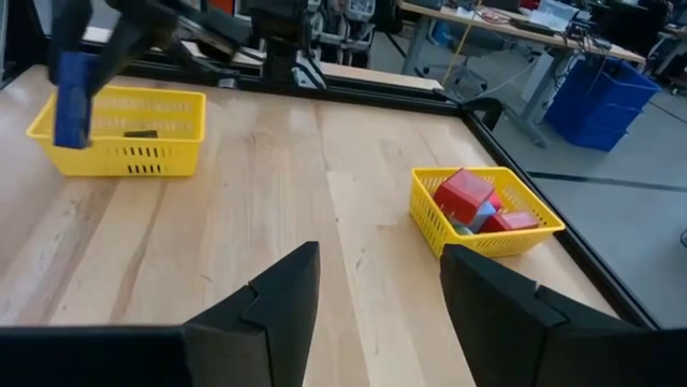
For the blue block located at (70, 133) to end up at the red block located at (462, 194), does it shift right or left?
right
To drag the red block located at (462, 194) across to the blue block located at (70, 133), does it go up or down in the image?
up
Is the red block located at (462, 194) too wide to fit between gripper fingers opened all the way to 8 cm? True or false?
False.
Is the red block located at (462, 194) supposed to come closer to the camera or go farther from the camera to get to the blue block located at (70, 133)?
closer
